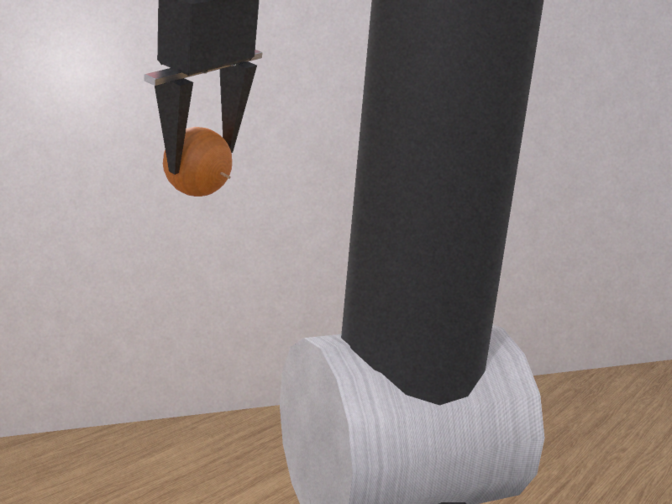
- camera range to the point at x=207, y=484: 261.4 cm
- Euclidean distance the point at x=396, y=303 to the point at x=320, y=387: 5.3 cm
- the point at x=469, y=200 depth estimate: 30.8 cm
- the point at x=320, y=387 depth from viewpoint: 34.5 cm
